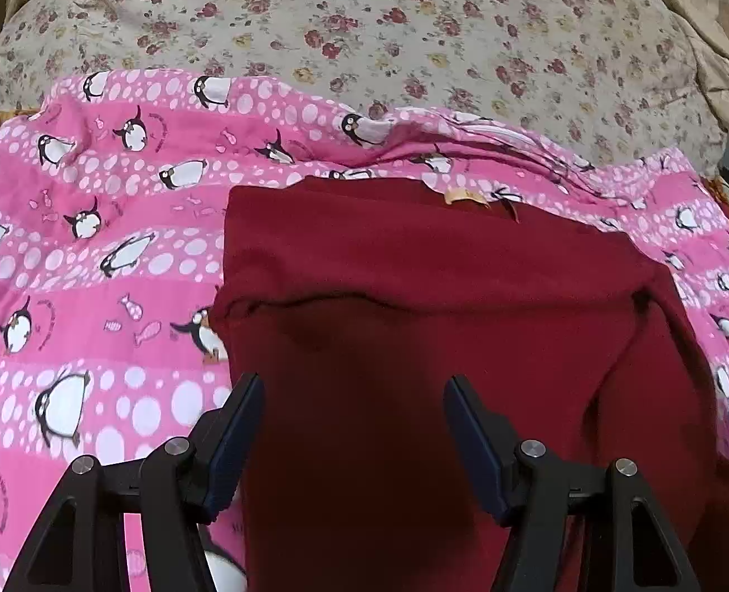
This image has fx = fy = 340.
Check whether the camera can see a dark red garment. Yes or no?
yes

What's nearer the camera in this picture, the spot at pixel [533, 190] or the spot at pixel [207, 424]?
the spot at pixel [207, 424]

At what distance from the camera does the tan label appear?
~32.9cm

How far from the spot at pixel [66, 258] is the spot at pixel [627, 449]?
~46.0cm

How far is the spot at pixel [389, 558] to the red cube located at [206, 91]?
red cube not visible

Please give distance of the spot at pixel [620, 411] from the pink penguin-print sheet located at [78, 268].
~42.4cm

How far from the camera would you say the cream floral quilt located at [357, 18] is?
~32.9cm

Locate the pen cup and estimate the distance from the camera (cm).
not found

